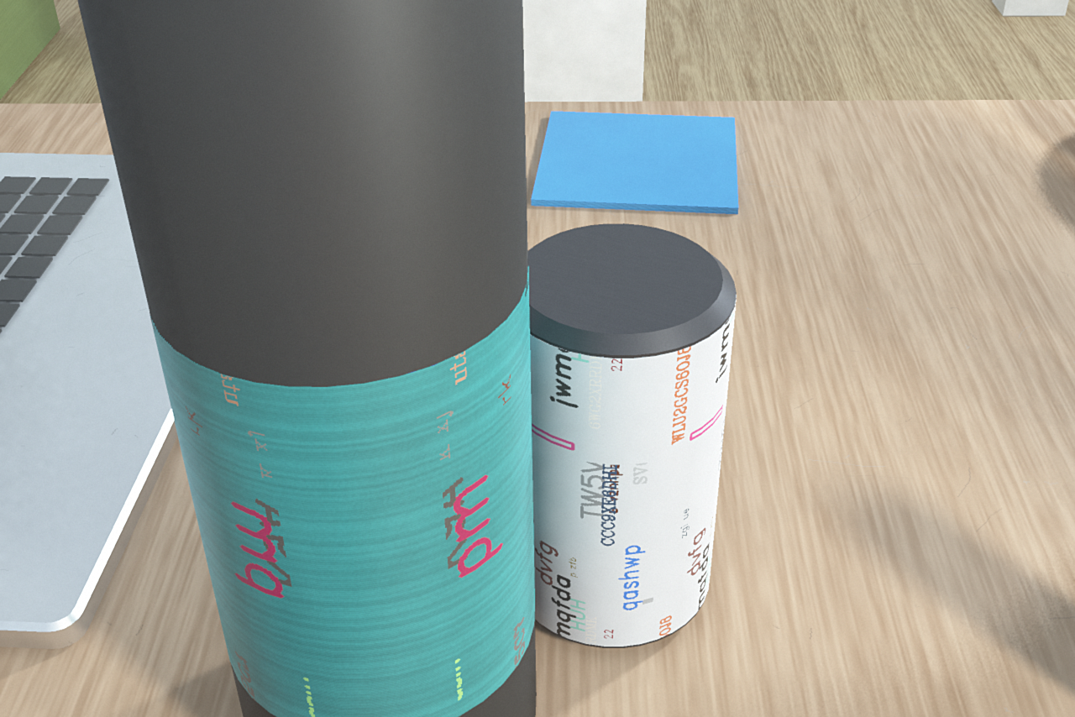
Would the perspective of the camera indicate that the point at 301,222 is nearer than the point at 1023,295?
Yes

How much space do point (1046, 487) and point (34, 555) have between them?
1.170ft

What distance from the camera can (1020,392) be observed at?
51.1cm

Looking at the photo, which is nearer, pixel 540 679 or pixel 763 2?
pixel 540 679

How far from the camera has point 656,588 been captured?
38.8cm

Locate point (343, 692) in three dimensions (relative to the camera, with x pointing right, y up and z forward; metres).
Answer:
(-0.049, -0.084, 0.320)

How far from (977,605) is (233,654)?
0.786ft

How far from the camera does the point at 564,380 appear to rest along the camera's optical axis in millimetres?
344

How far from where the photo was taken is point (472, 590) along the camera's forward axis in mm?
314

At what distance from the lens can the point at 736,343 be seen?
21.28 inches

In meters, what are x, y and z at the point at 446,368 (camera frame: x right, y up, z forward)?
(-0.019, -0.002, 0.271)

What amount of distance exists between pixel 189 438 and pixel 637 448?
4.87 inches

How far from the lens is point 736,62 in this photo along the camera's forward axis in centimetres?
258.7

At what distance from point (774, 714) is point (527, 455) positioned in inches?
5.09

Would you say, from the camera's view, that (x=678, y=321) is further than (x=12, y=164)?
No

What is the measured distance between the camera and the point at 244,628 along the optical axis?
322 millimetres

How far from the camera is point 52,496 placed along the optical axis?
0.45 metres
